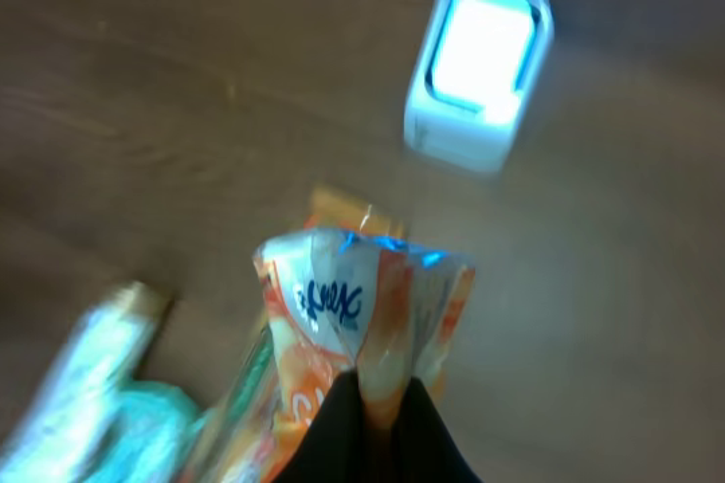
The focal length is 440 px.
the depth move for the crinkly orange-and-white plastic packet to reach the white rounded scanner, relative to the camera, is farther
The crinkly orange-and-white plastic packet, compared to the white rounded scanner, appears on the left side in the image.
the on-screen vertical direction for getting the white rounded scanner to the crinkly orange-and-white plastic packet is down
